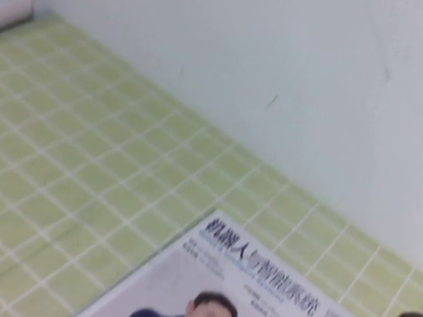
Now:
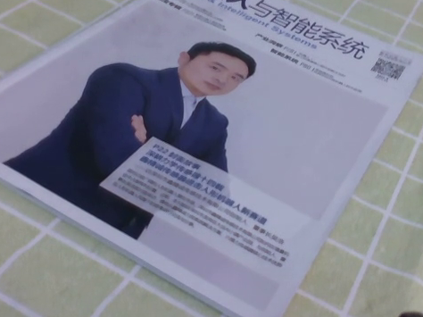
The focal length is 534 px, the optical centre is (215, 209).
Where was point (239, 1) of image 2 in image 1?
[239, 250]
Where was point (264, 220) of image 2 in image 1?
out of view
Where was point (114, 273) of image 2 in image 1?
out of view
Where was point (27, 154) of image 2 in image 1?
out of view
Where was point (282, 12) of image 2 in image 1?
[267, 263]
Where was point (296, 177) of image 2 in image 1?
out of view
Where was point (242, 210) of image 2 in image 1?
out of view
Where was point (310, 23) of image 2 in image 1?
[284, 276]
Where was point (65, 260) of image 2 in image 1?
out of view
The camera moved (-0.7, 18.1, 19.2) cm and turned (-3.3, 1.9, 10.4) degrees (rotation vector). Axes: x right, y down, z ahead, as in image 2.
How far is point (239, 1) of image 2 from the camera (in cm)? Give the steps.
Same point in image 1: (239, 250)
Lens distortion: small
Without the rotation = (239, 250) rotated by (3.3, -1.9, -10.4) degrees = (226, 216)
Disparity in y = 216 - 1 = 215 px
Pixels from centre = 216 - 209 = 7 px
Depth = (focal length · move down - pixels from centre · move ahead) / disparity = (534 · 18.1 - 7 · 19.2) / 215 = (9665.4 - 134.4) / 215 = 9531 / 215 = 44.3 cm
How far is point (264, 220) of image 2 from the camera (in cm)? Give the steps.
Same point in image 1: out of view, so can't triangulate
Depth by eye ≈ 29.1 cm
